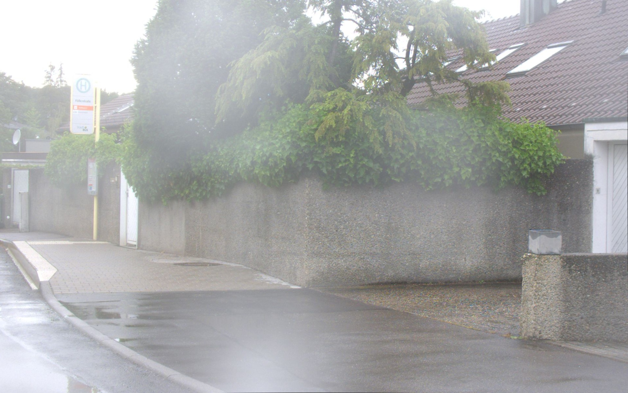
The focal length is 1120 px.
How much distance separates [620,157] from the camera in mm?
16571

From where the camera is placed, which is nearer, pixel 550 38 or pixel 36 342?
pixel 36 342

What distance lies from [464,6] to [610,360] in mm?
6779

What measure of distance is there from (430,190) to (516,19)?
1991cm

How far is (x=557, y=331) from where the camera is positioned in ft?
34.6

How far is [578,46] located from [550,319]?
15.9 metres

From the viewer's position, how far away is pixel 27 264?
20014 millimetres

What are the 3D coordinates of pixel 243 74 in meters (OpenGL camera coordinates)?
(-0.99, 1.71, -16.28)

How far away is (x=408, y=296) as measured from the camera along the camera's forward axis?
47.8 feet

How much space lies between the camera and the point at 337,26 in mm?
18505

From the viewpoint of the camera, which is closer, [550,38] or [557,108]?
[557,108]

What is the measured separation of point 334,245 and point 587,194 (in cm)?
395

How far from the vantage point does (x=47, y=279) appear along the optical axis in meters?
15.9

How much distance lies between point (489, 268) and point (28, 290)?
6418 mm

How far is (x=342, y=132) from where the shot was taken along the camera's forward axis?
1485 cm

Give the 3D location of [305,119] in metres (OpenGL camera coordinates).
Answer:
(-0.08, 0.98, -15.16)

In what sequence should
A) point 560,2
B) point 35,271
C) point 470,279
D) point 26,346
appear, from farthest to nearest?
1. point 560,2
2. point 35,271
3. point 470,279
4. point 26,346

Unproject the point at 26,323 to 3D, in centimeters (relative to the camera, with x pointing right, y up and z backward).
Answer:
(-304, -138, -1192)

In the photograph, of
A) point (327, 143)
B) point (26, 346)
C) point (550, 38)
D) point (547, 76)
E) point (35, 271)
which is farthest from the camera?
point (550, 38)

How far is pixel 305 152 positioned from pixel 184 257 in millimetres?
4917

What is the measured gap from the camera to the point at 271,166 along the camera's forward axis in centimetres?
1583

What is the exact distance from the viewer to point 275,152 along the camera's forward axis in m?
15.4

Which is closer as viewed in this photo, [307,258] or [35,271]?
[307,258]
